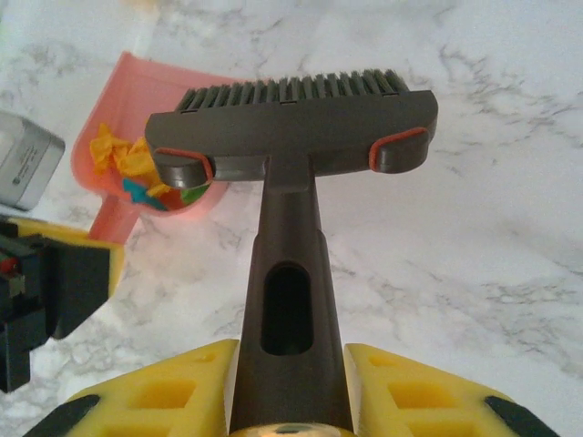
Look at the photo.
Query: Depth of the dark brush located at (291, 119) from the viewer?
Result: 158 millimeters
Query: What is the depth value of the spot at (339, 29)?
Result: 271 millimeters
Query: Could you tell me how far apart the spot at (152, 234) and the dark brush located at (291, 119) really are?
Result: 184 millimeters
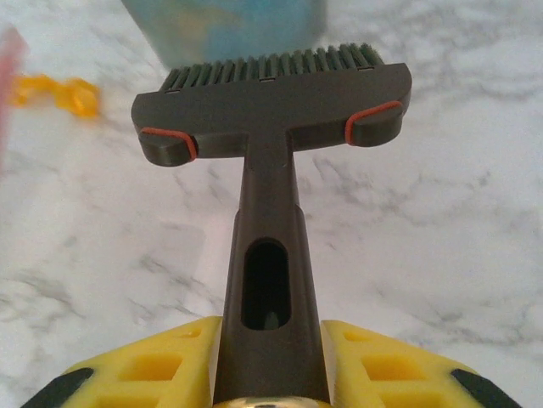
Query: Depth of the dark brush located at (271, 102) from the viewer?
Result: 162 millimeters
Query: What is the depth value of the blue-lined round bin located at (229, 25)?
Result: 300 millimeters
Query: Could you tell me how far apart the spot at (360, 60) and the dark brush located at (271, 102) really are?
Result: 68 millimeters
